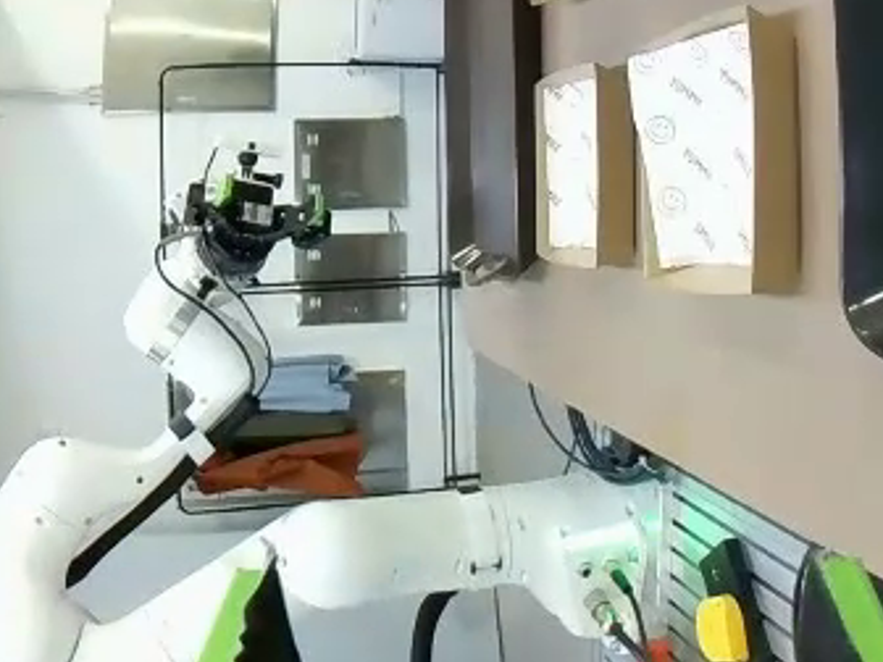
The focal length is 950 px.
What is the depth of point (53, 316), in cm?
398.1
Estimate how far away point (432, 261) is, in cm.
448.1
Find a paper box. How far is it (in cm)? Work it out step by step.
Pixel: (716, 109)
Edge pixels: (713, 19), (713, 292)
Apparent size = 292 - 19 = 273 px
Physical size ≈ 14.8 cm
Depth = focal length × physical size / apparent size = 950 × 14.8 / 273 = 51.5 cm
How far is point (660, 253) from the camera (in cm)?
56.4
